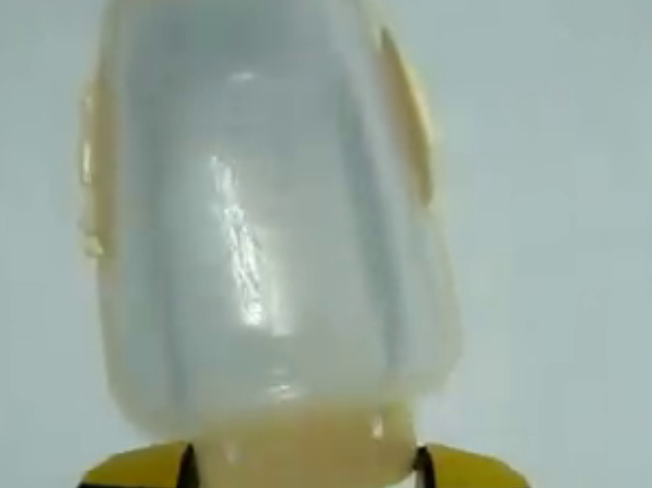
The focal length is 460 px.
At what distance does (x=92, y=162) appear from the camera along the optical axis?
211 millimetres

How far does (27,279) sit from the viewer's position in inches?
7.53

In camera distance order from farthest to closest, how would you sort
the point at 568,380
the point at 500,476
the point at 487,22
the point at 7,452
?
the point at 487,22 → the point at 568,380 → the point at 7,452 → the point at 500,476

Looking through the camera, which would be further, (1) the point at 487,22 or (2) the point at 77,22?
(1) the point at 487,22

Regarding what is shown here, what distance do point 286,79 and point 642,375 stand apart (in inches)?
10.12

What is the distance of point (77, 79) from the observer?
0.729 ft

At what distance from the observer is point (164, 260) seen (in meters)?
0.185

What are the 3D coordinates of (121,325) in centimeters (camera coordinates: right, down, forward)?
(-9.2, 3.8, 19.0)

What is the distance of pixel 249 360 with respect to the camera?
17.5cm

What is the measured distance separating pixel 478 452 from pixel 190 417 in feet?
0.437

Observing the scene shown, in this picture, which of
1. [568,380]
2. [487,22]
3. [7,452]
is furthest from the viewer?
[487,22]

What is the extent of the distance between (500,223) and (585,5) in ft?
0.732

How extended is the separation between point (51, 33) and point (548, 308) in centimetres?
33.2

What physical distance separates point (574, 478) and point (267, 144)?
0.233 m

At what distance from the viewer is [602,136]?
0.253 meters

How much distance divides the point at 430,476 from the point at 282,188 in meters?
0.135

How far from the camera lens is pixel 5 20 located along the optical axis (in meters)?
0.229

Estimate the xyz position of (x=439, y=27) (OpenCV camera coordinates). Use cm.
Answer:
(7.2, -13.4, 25.8)

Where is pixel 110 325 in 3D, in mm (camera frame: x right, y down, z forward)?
(-98, 38, 191)

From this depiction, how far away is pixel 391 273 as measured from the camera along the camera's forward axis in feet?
0.627

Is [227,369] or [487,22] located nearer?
[227,369]

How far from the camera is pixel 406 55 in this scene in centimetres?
24.8

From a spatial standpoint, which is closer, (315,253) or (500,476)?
(500,476)
